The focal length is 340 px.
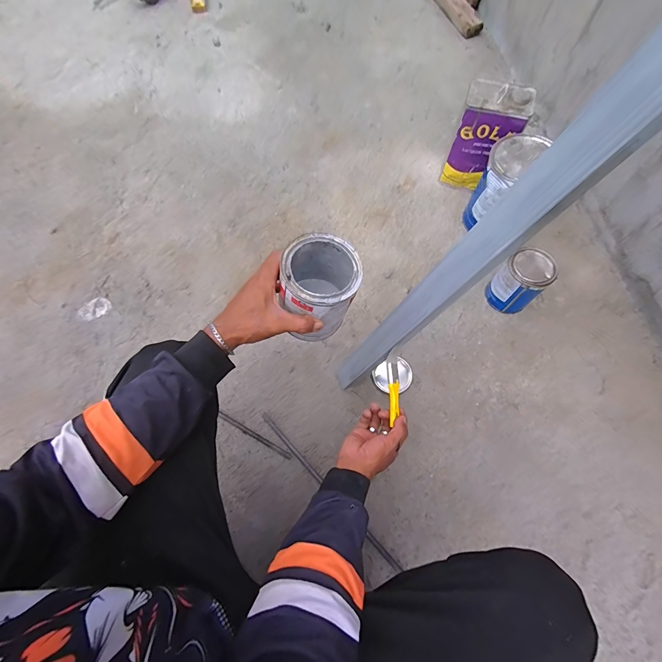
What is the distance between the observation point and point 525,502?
26.62 inches

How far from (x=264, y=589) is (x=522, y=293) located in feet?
2.43

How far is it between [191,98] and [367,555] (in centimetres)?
143.8

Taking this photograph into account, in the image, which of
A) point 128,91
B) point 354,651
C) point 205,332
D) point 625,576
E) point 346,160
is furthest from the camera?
point 128,91

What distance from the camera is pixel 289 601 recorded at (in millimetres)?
334

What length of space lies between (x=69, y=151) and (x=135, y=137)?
8.52 inches

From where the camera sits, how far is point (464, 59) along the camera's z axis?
120.0cm

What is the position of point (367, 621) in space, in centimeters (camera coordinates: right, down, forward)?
(3.9, 30.9, 35.6)

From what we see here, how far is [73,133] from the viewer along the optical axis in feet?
3.65

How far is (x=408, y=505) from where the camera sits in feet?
2.21

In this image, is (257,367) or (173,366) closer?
(173,366)

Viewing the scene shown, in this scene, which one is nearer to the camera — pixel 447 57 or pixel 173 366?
pixel 173 366

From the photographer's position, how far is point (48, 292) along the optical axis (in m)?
0.91

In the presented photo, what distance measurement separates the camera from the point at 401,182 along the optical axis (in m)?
1.00

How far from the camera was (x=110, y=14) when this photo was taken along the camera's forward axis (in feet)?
4.32

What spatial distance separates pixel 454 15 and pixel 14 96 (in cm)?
162.6

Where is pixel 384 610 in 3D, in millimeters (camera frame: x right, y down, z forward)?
(57, 299, 358)

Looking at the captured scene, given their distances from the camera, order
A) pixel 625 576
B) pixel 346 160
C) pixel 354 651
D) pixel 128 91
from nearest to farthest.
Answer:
pixel 354 651 → pixel 625 576 → pixel 346 160 → pixel 128 91

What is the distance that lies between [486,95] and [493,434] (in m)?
0.78

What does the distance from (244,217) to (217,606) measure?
2.894 ft

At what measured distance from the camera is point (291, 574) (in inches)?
14.34

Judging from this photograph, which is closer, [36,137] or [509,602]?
[509,602]

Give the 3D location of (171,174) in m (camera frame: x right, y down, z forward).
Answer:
(-0.489, -0.478, 1.025)
